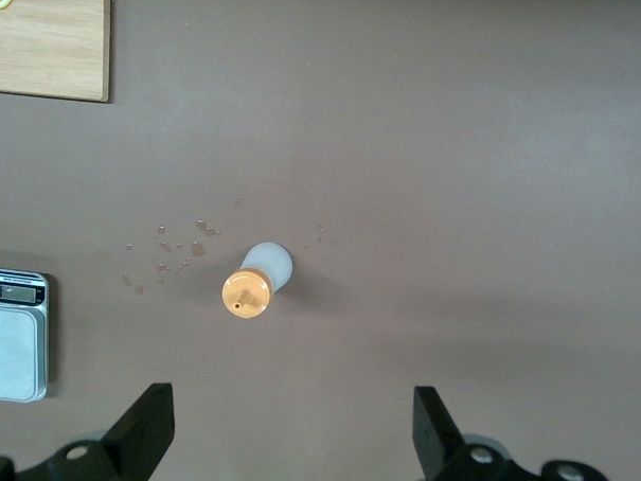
1. Going by depth from the camera, is the spot at (445,424) the nearer one relative to the spot at (325,412)? Return a boolean.
True
2. Distance of the spot at (589,331) from camera < 400 millimeters? Return a boolean.
False
3. Is the camera more than 1000 millimeters away from the spot at (406,439)? Return a boolean.
False
4. How far from the spot at (406,439) is the spot at (325,412)? A rough figure will do. Tell me briefly.
They're about 135 millimeters apart.
5. How far off is the spot at (56,373) from whoever took this picture? A rough figure will do. Tell me briefly.
The spot at (56,373) sits about 646 millimeters away.
6. Camera distance of the spot at (499,440)? A rough figure will do. Tell me briefly.
About 637 millimeters from the camera.
